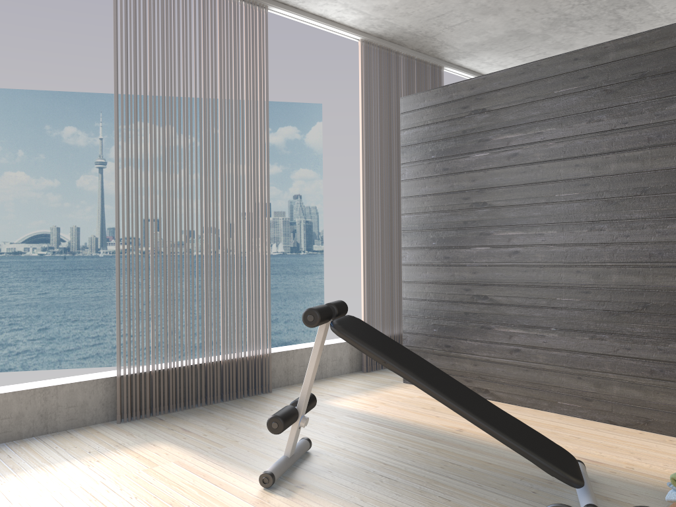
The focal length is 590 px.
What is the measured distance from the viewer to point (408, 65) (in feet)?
17.0

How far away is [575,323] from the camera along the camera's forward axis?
3.42 m

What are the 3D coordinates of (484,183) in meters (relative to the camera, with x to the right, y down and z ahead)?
(0.97, -0.46, 3.87)

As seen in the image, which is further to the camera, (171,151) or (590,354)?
(171,151)

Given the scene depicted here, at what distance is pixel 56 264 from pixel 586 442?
32211 mm

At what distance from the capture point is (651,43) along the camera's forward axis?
122 inches

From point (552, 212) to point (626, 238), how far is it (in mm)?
458

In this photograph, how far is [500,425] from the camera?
90.1 inches

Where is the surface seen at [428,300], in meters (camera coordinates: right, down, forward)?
(0.65, 0.34, 4.22)

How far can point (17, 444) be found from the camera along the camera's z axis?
3.03m

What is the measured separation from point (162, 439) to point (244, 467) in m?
0.66

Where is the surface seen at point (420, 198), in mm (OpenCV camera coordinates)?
(603, -401, 4259)

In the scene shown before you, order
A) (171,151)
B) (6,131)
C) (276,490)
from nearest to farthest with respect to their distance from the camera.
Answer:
(276,490) → (171,151) → (6,131)

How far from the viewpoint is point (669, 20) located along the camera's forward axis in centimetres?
457

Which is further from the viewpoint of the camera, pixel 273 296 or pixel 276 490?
pixel 273 296

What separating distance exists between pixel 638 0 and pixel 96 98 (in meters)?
31.7

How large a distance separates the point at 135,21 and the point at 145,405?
91.1 inches

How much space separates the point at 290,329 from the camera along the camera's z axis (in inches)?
1322

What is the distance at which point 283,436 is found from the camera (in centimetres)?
312

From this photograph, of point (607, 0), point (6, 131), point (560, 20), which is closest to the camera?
point (607, 0)

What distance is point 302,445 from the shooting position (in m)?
2.78

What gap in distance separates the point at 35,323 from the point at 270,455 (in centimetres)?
3196

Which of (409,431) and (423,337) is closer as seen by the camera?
(409,431)
